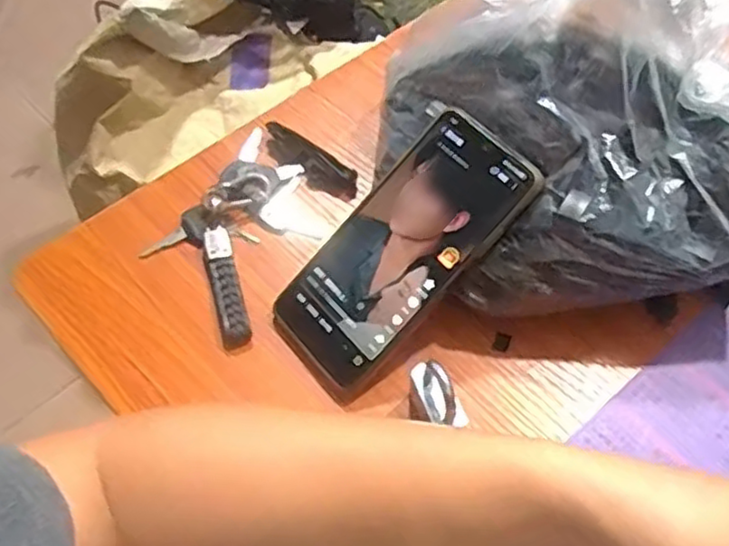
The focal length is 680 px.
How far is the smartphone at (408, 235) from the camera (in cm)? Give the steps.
Opposite edges: (499, 140), (306, 362)
Real span across the view ≈ 17.3 cm
Span in the image = √((499 - 306)² + (362 - 140)²) = 294 px
Depth = focal length · real span / span in the image = 680 · 17.3 / 294 = 40.0 cm
